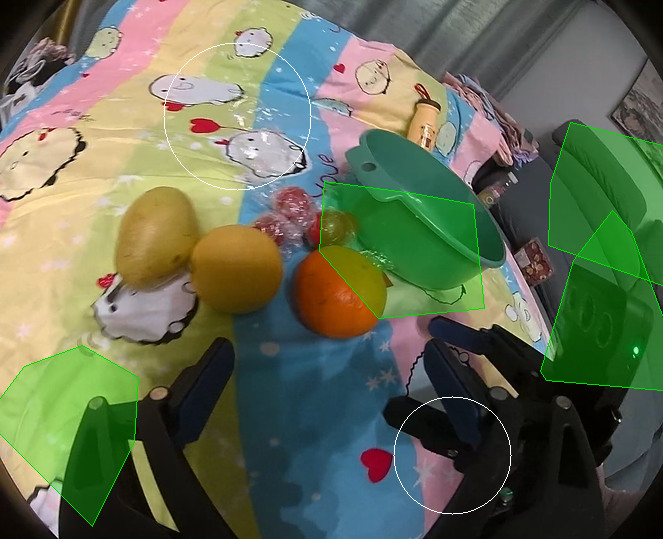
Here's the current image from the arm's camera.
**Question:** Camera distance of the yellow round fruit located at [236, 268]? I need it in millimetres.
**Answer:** 127 millimeters

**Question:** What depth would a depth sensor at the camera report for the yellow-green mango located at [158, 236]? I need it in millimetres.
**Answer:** 112 millimeters

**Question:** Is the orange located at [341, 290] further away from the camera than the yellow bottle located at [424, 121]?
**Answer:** no

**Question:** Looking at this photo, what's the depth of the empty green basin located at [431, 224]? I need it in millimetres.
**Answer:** 174 millimeters

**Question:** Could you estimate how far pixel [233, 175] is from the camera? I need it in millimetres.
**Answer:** 218 millimeters

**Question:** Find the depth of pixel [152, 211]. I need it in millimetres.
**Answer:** 111 millimeters

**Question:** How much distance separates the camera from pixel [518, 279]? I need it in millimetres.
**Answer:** 514 millimeters

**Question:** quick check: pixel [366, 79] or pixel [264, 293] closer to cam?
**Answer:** pixel [264, 293]

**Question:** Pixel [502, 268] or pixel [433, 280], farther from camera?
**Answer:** pixel [502, 268]

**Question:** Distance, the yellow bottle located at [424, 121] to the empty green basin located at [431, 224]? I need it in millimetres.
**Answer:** 479 millimeters

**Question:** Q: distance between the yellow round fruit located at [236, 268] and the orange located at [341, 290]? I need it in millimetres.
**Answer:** 61 millimeters

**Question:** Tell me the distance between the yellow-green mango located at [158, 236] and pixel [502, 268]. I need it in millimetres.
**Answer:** 557 millimeters

